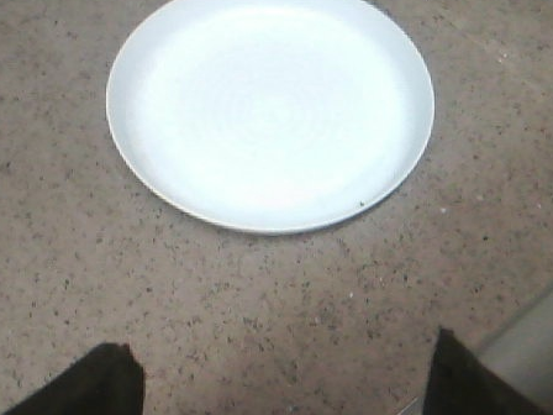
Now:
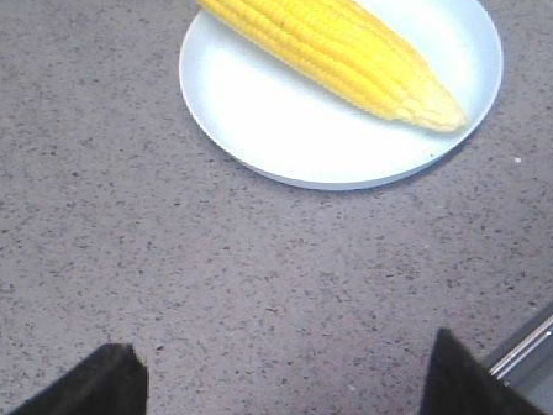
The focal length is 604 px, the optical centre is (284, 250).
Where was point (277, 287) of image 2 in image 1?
[199, 333]
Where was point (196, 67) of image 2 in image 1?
[126, 93]
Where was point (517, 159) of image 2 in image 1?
[443, 209]
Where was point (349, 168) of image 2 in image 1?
[279, 210]
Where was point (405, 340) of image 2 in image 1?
[324, 391]
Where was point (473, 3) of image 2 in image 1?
[408, 45]
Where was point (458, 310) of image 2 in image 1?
[377, 362]
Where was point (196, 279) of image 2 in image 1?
[116, 323]
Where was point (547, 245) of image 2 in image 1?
[465, 298]
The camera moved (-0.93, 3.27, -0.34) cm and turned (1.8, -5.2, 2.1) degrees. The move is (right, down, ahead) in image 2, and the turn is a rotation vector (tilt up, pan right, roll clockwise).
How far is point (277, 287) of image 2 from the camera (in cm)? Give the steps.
In image 1: (199, 333)
Lens distortion: small
Without the rotation = (199, 333) rotated by (-1.8, 5.2, -2.1) degrees = (257, 354)
Disparity in y = 354 − 287 = 67 px
Pixels from centre = 354 − 250 = 104 px
Depth = (focal length × move down − pixels from centre × move ahead) / disparity = (604 × 3.27 − 104 × (-0.34)) / 67 = (1975.08 − (-35.36)) / 67 = 2010.44 / 67 = 30.0 cm
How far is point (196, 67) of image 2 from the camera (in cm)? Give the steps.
In image 1: (126, 93)
Lens distortion: small
Without the rotation = (126, 93) rotated by (-1.8, 5.2, -2.1) degrees = (179, 121)
Disparity in y = 121 − 67 = 54 px
Pixels from centre = 121 − 250 = -129 px
Depth = (focal length × move down − pixels from centre × move ahead) / disparity = (604 × 3.27 − (-129) × (-0.34)) / 54 = (1975.08 − 43.86) / 54 = 1931.22 / 54 = 35.8 cm
